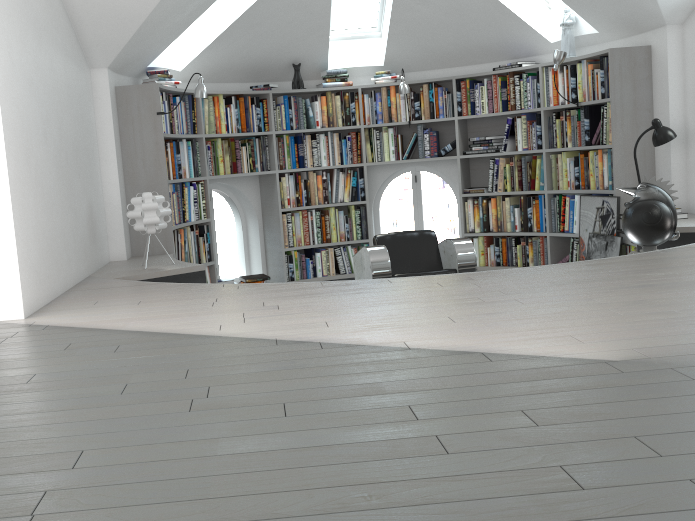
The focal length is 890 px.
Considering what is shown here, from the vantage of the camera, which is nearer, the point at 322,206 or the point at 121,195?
the point at 121,195

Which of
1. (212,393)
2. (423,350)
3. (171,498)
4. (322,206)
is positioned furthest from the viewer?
(322,206)

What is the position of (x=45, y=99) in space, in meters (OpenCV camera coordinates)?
(-1.75, -0.93, 5.05)

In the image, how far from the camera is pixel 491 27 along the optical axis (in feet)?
27.5

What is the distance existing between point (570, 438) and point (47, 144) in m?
3.89

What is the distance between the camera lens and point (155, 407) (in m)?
2.45

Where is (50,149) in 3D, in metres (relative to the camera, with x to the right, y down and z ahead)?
(-1.73, -0.65, 5.07)

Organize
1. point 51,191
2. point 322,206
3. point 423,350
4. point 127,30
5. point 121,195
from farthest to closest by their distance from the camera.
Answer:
point 322,206 > point 121,195 > point 127,30 > point 51,191 > point 423,350

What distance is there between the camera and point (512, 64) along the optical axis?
8453 mm

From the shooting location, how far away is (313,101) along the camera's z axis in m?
8.98

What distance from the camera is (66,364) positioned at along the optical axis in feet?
10.2

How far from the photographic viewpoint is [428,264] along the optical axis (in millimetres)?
7182

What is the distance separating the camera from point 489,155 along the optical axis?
28.4 ft

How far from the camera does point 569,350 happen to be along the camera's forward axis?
280cm

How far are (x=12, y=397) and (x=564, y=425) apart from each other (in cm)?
164

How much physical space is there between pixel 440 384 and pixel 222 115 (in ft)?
20.1

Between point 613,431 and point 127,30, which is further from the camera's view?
point 127,30

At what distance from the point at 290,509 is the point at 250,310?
236 cm

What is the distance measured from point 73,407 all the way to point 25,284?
1.97 meters

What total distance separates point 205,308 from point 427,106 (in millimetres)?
5248

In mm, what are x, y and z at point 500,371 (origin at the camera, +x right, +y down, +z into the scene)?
(441, 321, 2599)

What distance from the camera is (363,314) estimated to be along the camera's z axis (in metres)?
3.69

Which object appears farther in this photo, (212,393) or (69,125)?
(69,125)
